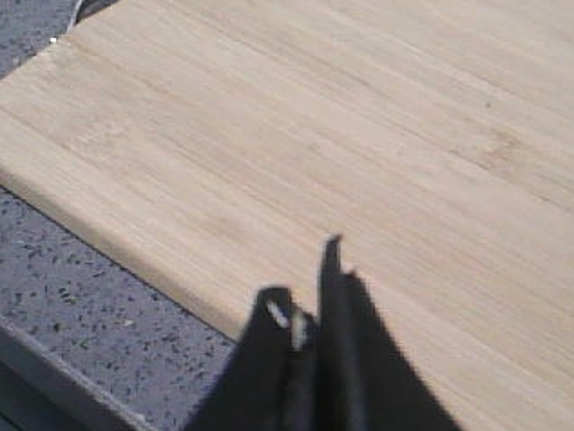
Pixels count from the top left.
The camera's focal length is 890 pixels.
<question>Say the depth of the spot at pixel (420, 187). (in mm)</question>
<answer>Somewhere near 342mm.</answer>
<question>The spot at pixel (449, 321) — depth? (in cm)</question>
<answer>Around 30.8cm.</answer>
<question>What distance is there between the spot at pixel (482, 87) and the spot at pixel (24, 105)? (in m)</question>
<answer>They're about 0.190m apart.</answer>
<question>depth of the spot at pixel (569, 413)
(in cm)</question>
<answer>It's about 29.0cm away.</answer>
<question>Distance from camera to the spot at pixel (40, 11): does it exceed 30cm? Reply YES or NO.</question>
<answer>YES</answer>
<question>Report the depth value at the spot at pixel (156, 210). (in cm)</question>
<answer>It's about 33.2cm away.</answer>
